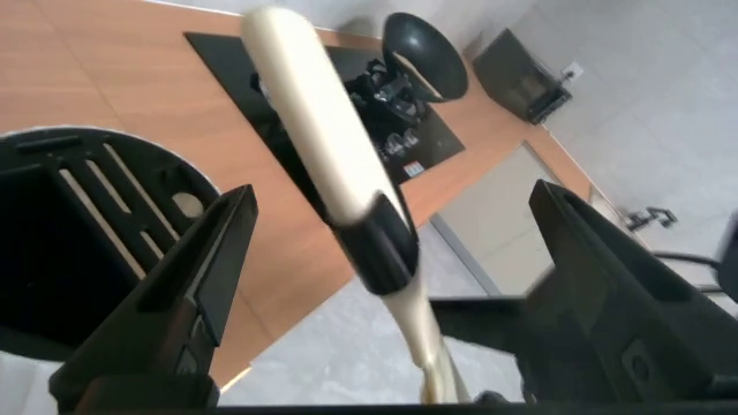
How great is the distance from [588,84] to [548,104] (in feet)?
0.721

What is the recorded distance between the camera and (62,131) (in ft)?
0.670

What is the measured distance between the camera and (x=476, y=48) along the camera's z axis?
6.146ft

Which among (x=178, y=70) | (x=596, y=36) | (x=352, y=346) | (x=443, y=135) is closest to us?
(x=178, y=70)

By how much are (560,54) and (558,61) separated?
3.4 centimetres

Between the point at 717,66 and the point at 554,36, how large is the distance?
0.693m

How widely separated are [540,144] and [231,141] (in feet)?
5.664

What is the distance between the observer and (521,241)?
2.070 meters

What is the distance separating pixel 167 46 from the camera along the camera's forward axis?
23.05 inches

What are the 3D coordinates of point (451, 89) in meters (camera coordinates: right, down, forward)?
(0.231, -0.332, 1.028)

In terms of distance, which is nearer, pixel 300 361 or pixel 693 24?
pixel 300 361

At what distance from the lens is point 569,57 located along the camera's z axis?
1908mm

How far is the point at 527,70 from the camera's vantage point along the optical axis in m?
1.679

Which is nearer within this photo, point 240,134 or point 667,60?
point 240,134

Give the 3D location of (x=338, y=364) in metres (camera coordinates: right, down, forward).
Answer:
(-0.111, 0.599, 1.442)

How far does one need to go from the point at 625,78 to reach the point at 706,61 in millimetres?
298

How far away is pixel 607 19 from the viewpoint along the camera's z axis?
178.2cm

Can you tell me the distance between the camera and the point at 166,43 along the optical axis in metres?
0.589

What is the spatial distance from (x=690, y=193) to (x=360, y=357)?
5.782 ft

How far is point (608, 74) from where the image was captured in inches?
72.96

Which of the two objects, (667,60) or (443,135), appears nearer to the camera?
(443,135)

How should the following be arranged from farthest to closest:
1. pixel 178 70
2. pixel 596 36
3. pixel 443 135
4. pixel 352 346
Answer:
pixel 596 36, pixel 352 346, pixel 443 135, pixel 178 70

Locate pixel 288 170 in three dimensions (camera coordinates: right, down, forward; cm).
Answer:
(-12.6, -6.4, 60.2)
